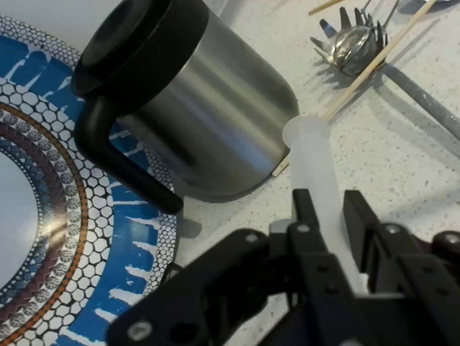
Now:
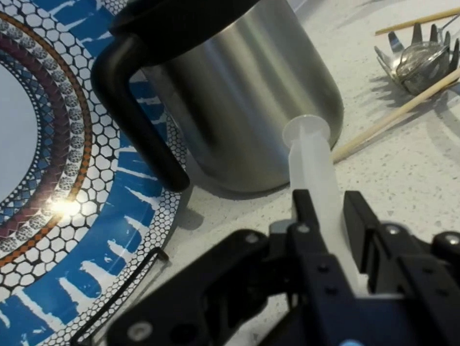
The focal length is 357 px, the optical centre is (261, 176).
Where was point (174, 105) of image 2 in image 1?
[151, 141]
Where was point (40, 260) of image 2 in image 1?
[73, 300]
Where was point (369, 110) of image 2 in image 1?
[319, 95]
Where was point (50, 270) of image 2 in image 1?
[85, 306]
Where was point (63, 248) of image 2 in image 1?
[89, 285]
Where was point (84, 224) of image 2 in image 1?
[101, 259]
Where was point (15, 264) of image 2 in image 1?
[54, 309]
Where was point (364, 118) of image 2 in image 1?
[316, 103]
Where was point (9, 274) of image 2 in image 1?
[52, 319]
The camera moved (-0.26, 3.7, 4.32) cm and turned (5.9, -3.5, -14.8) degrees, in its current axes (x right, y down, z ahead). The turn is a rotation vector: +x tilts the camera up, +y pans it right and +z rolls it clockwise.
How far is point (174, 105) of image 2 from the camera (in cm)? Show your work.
In image 1: (151, 141)
Lens distortion: small
Without the rotation = (151, 141) rotated by (-5.9, 3.5, 14.8) degrees = (183, 154)
Shift in y = 154 − 105 = 49 px
Pixels from centre = 154 − 176 = -22 px
Depth = (focal length × move down − pixels from centre × move ahead) / shift = (357 × 3.7 − (-22) × 4.32) / 49 = (1320.9 − (-95.04)) / 49 = 1415.94 / 49 = 28.9 cm
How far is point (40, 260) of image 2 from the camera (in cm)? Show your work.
In image 1: (73, 300)
Lens distortion: small
Without the rotation = (73, 300) rotated by (-5.9, 3.5, 14.8) degrees = (64, 287)
Shift in y = 287 − 260 = 27 px
Pixels from centre = 287 − 176 = 111 px
Depth = (focal length × move down − pixels from centre × move ahead) / shift = (357 × 3.7 − 111 × 4.32) / 27 = (1320.9 − 479.52) / 27 = 841.38 / 27 = 31.2 cm
